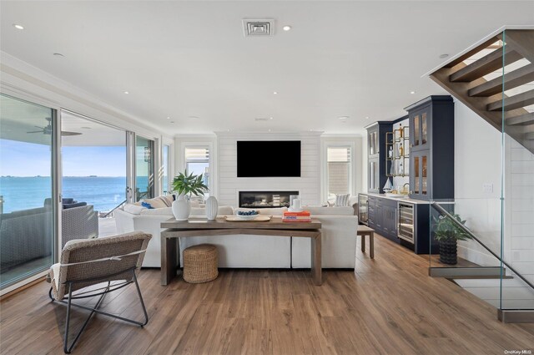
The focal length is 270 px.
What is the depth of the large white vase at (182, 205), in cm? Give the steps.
Opposite edges: (181, 194), (181, 221)
Actual size ≈ 33.1 cm
Size in the image = 221 - 194 = 27 px
Depth = focal length * actual size / size in the image = 270 * 33.1 / 27 = 331.0 cm
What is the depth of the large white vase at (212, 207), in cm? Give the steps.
Opposite edges: (211, 195), (211, 220)
Actual size ≈ 31.3 cm
Size in the image = 220 - 195 = 25 px
Depth = focal length * actual size / size in the image = 270 * 31.3 / 25 = 338.0 cm
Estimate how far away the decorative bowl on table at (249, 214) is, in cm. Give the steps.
Opposite edges: (236, 214), (259, 214)
Actual size ≈ 28.4 cm
Size in the image = 259 - 236 = 23 px
Depth = focal length * actual size / size in the image = 270 * 28.4 / 23 = 333.4 cm
